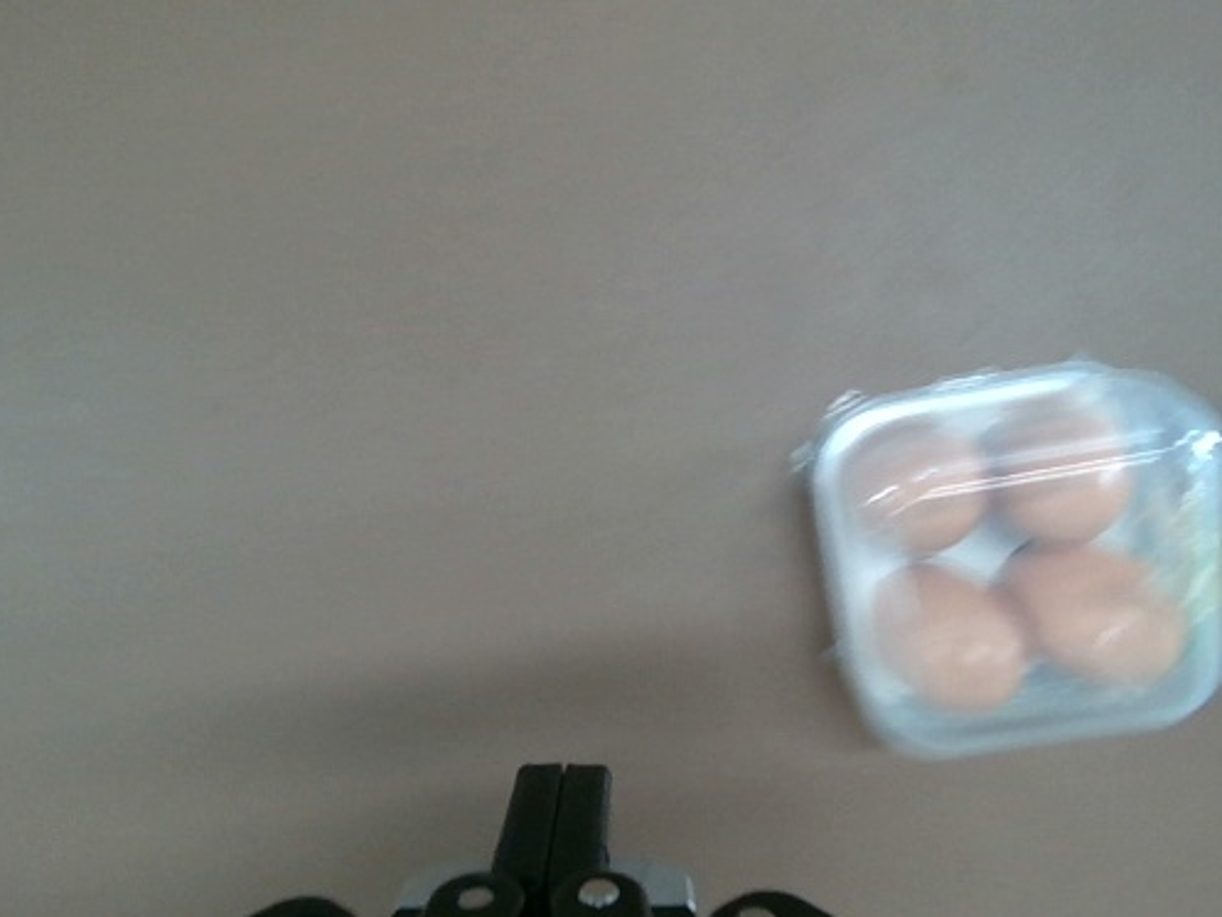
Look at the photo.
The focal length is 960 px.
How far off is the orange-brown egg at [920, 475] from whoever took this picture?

27.9 centimeters.

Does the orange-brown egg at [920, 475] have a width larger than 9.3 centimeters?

No.

